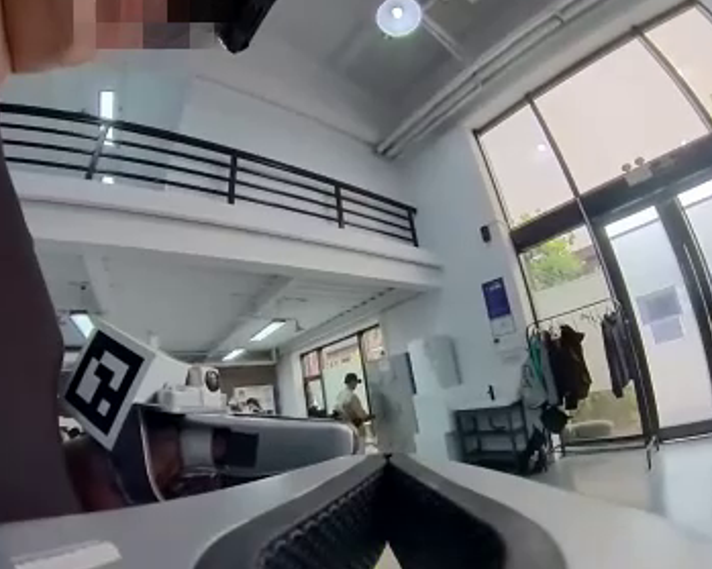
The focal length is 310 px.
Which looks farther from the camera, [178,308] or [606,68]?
[178,308]

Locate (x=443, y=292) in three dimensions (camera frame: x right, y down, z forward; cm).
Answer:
(113.3, 10.0, 387.6)

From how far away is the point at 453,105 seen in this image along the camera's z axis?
3652mm

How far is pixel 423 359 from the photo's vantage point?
142.23 inches

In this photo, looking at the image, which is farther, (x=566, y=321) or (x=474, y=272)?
(x=474, y=272)

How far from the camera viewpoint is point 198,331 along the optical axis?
16.072 feet

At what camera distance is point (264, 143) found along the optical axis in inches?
133.12

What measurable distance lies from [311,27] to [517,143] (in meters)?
3.180

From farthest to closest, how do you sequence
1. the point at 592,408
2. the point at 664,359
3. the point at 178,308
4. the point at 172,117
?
the point at 178,308 → the point at 172,117 → the point at 592,408 → the point at 664,359

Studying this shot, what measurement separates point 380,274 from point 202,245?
1.790 metres

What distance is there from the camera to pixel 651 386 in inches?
80.46

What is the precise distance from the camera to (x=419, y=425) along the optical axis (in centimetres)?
344.1

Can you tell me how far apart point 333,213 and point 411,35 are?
9.524 feet

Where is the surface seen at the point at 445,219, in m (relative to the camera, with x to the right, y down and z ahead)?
(1.185, -0.883, 3.964)

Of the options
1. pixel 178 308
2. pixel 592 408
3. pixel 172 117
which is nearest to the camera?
pixel 592 408

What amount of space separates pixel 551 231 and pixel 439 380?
214.3cm

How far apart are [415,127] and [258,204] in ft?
8.478

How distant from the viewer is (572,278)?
9.234ft

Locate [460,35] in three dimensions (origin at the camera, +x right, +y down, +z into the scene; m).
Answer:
(1.338, -3.456, 3.475)

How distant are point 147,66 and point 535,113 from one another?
465.6cm

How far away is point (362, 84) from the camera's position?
4485mm

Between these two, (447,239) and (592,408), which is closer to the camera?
(592,408)

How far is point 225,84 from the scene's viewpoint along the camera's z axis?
327.5cm
